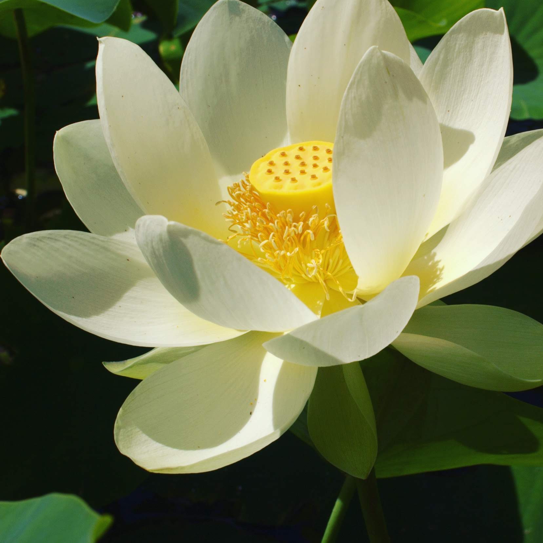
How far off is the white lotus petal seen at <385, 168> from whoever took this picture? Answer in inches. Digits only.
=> 13.0
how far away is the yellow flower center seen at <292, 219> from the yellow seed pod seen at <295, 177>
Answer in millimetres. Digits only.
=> 19
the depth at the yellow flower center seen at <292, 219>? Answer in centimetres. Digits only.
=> 38.7
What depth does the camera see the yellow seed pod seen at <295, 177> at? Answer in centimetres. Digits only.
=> 37.8
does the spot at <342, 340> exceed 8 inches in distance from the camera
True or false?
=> True.
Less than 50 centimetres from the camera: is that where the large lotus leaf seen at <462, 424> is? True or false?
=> True.
